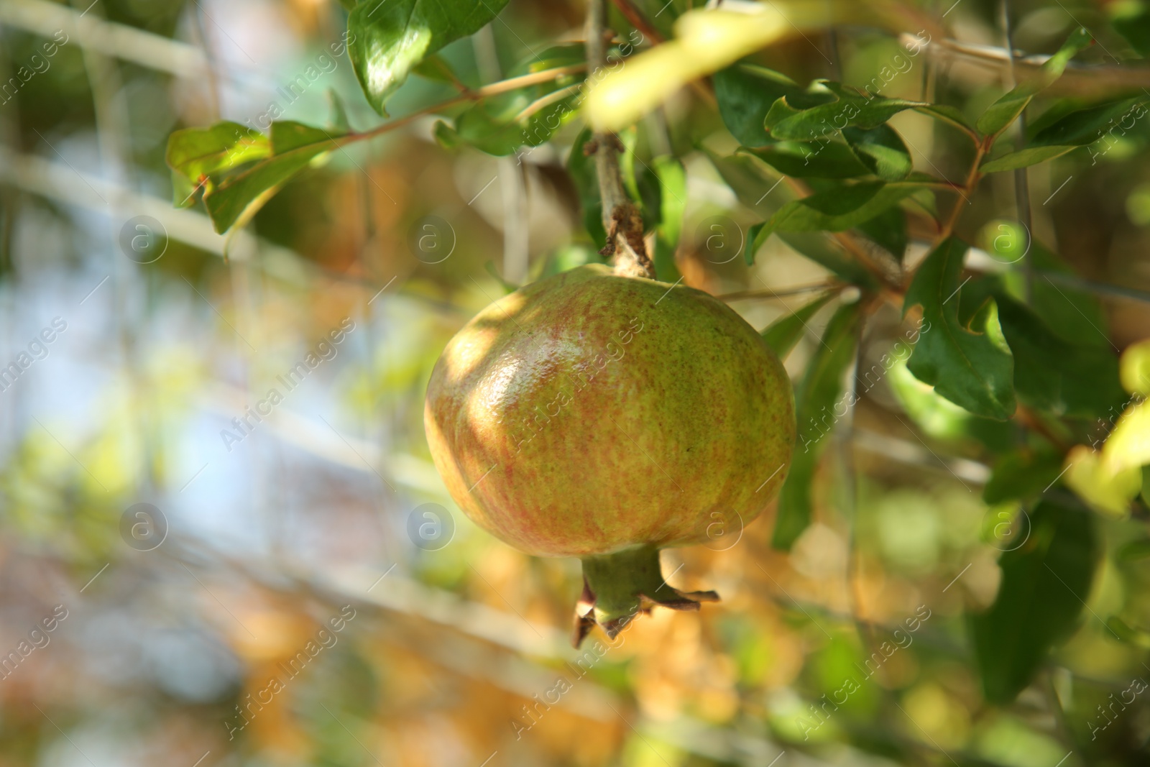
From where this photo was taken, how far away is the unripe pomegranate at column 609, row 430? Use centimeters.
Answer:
23.2 centimeters.
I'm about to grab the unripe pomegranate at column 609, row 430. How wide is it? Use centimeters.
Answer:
6.7 centimeters.
